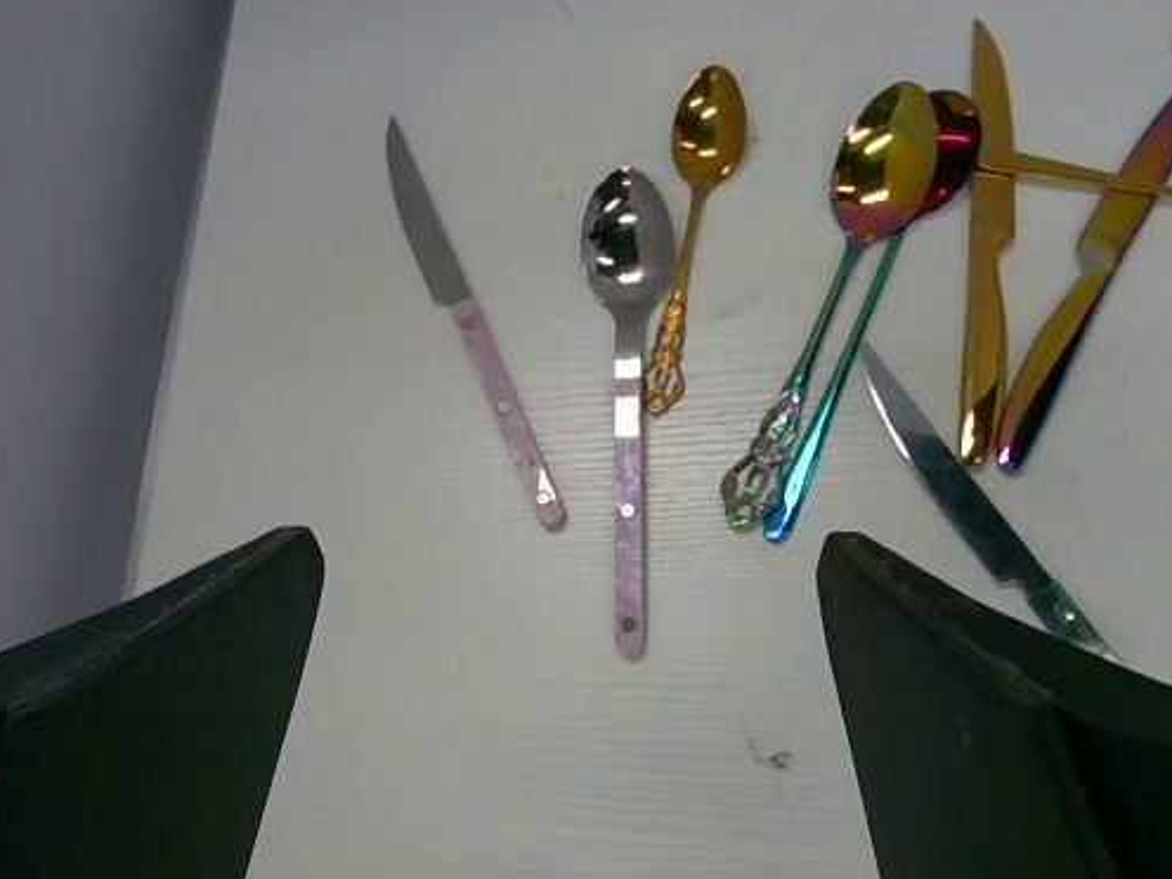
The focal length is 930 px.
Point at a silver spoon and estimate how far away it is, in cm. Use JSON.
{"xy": [627, 334], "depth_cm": 40.6}
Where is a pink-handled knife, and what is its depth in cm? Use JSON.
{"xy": [476, 334], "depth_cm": 42.1}
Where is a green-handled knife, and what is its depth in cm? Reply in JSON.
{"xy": [967, 511], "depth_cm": 35.6}
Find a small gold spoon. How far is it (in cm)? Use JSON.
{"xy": [695, 168], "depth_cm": 42.0}
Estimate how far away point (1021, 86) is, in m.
0.410
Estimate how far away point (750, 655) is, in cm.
35.8
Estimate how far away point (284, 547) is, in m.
0.135
